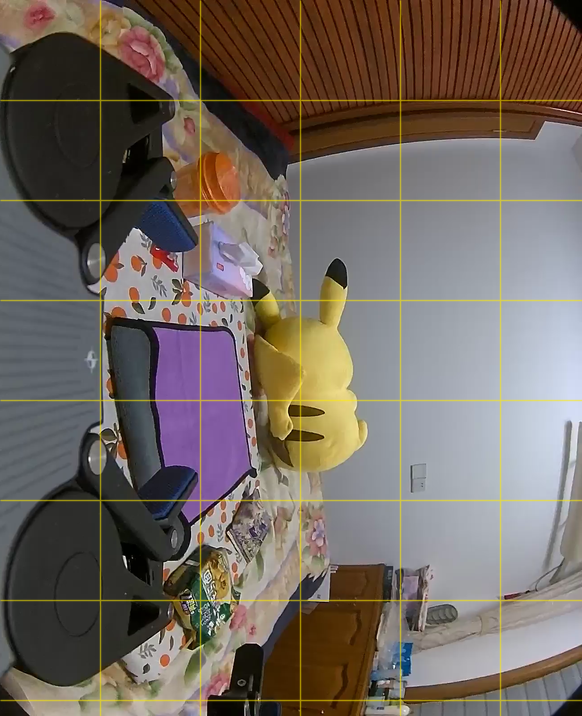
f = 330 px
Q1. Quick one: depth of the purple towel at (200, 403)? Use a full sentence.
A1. In this image, the depth of the purple towel at (200, 403) is roughly 0.514 metres.

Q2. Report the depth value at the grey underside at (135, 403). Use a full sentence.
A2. The grey underside at (135, 403) is at a depth of 0.354 metres.

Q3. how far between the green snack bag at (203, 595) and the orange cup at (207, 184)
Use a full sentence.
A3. The 3D distance between the green snack bag at (203, 595) and the orange cup at (207, 184) comes to 0.532 metres.

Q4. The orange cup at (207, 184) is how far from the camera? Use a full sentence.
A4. From the lens, the orange cup at (207, 184) is about 0.337 metres away.

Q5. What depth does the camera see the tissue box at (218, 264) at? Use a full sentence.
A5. The tissue box at (218, 264) has a depth from the camera of 0.498 metres.

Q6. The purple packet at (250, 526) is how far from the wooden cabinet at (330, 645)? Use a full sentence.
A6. A string stretched from the wooden cabinet at (330, 645) to the purple packet at (250, 526) would measure 1.185 metres.

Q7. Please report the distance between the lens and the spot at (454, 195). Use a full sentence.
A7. The photo places the spot at (454, 195) at a depth of 1.549 metres.

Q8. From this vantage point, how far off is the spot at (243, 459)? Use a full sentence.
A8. The camera is separated from the spot at (243, 459) by 0.637 metres.

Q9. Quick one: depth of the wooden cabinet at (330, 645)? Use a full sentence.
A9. The range from the camera to the wooden cabinet at (330, 645) is 1.110 metres.

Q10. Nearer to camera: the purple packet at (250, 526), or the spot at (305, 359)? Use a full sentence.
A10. The purple packet at (250, 526) and the spot at (305, 359) differ in depth, and the closer of them is the purple packet at (250, 526).

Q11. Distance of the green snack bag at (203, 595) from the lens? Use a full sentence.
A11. The green snack bag at (203, 595) sits 0.376 metres from the camera.

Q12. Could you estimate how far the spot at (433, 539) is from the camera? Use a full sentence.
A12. Relative to the camera, the spot at (433, 539) sits at a depth of 1.645 metres.

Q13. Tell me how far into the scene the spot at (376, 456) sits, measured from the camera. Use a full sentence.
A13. In this image, the depth of the spot at (376, 456) is roughly 1.767 metres.

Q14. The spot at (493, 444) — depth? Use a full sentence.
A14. From the lens, the spot at (493, 444) is about 1.538 metres away.

